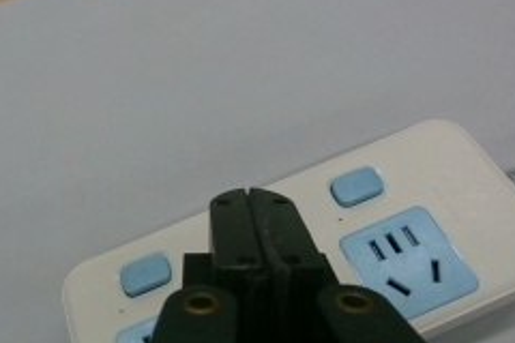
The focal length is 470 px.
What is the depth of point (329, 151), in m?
0.219
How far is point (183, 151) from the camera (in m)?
0.231
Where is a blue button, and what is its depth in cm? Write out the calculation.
Location: (357, 185)
Endpoints: (333, 196), (379, 177)
Apparent size = √((379 - 333)² + (196 - 177)²) = 50 px
Actual size ≈ 1.8 cm
Depth = focal length × actual size / apparent size = 470 × 1.8 / 50 = 16.9 cm
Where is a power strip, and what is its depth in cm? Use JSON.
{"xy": [425, 228], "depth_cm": 16.1}
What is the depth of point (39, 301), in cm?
20.1
